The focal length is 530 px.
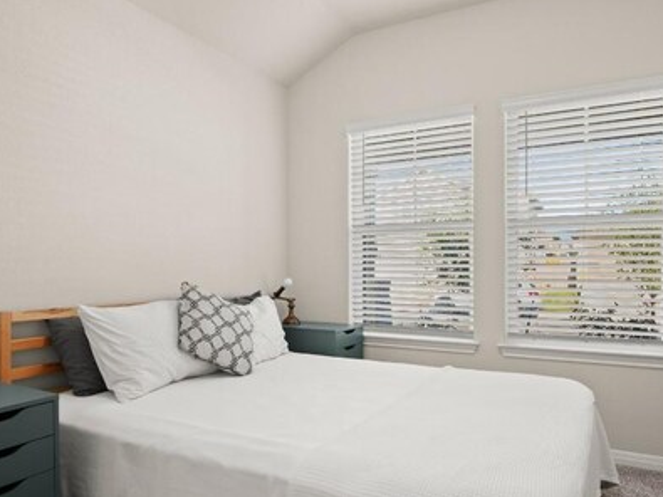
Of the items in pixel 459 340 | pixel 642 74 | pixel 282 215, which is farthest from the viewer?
pixel 282 215

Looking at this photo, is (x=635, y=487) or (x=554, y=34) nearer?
(x=635, y=487)

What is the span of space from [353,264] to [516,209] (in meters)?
1.21

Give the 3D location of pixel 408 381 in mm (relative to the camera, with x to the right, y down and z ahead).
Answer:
(362, 626, 2454)

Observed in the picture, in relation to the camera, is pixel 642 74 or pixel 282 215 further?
pixel 282 215

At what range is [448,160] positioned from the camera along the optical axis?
3548 millimetres

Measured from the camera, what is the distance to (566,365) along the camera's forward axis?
309 centimetres

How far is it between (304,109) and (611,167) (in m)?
2.17

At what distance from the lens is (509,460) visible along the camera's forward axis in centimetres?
149

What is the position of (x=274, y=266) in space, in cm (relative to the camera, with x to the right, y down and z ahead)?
(-43, 14, 396)

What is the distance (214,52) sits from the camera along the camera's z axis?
135 inches

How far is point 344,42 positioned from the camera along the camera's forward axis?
389 centimetres

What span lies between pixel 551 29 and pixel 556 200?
1.02 metres

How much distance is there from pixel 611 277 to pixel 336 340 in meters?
1.69

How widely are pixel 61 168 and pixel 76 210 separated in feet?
0.68

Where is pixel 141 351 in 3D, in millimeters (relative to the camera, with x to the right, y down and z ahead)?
(-837, 458, 2331)

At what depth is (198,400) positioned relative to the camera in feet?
7.08

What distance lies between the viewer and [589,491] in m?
1.68

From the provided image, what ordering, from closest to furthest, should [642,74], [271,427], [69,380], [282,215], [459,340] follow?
[271,427] < [69,380] < [642,74] < [459,340] < [282,215]

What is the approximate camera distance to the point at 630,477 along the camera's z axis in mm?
2743

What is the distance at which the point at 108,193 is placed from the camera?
9.02 ft

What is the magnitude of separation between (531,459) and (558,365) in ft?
5.87

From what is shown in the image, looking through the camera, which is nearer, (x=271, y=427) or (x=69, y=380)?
(x=271, y=427)
